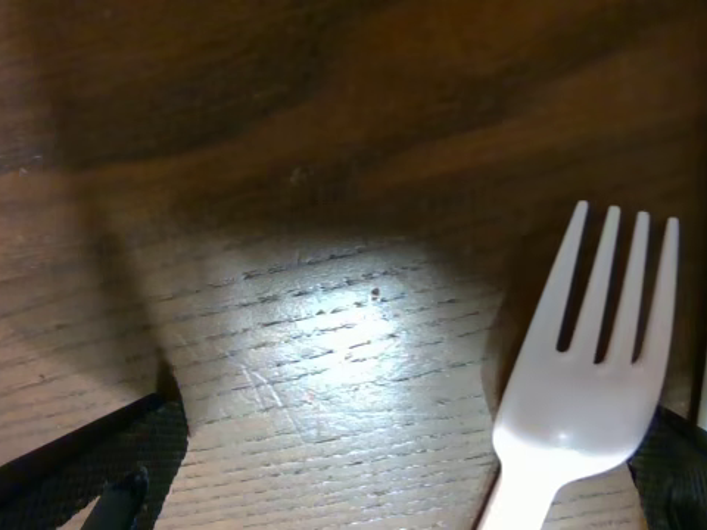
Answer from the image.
For a student exercise: find the displacement, in the gripper frame, from the fingertips to the fork at (585, 389). Answer in cm. Answer: 3.1 cm right, 1.8 cm up, 0.7 cm back
